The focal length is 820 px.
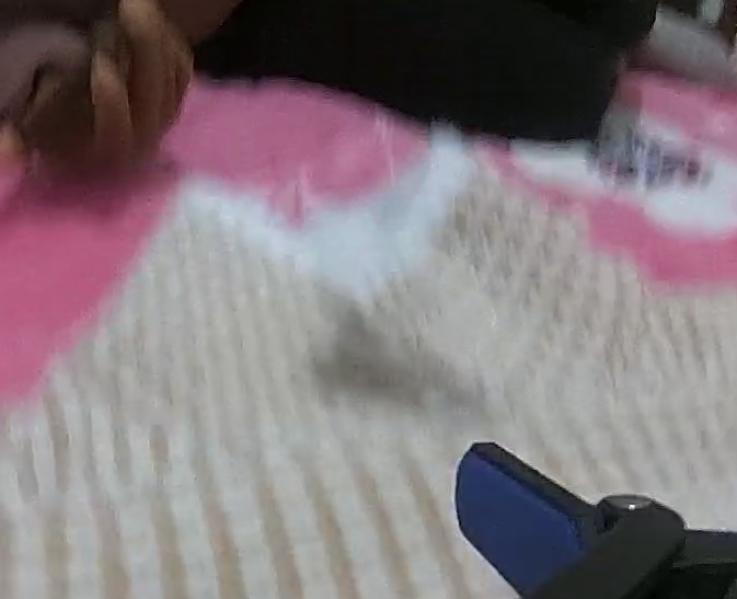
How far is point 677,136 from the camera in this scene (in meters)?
0.64

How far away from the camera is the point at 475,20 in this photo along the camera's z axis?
580 mm

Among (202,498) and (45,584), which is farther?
(202,498)

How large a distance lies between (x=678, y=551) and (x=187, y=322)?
0.21m

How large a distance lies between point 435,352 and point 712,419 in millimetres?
104

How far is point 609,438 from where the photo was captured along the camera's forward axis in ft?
0.83

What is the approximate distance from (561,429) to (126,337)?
5.75 inches

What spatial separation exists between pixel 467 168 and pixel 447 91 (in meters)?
0.26

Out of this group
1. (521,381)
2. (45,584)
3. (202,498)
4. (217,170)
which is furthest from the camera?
(217,170)

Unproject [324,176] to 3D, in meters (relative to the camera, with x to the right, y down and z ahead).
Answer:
(-0.024, -0.069, 0.455)

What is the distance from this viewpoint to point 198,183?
429mm

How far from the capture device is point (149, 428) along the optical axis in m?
0.24

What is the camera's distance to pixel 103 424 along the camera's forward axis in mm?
238

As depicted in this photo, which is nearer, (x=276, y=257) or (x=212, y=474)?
(x=212, y=474)

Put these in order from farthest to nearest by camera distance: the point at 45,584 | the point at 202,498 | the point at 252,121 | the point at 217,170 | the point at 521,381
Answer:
the point at 252,121 > the point at 217,170 > the point at 521,381 > the point at 202,498 > the point at 45,584

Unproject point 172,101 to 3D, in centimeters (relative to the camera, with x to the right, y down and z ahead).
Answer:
(-10.0, -10.3, 40.5)

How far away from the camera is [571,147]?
0.57 meters

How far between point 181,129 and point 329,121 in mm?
101

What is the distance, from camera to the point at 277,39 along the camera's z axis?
61.6cm

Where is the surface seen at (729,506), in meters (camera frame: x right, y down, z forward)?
(0.115, 0.064, 0.231)

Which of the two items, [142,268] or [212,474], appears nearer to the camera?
[212,474]

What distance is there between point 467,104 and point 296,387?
0.37 metres

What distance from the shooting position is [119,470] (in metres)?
0.22
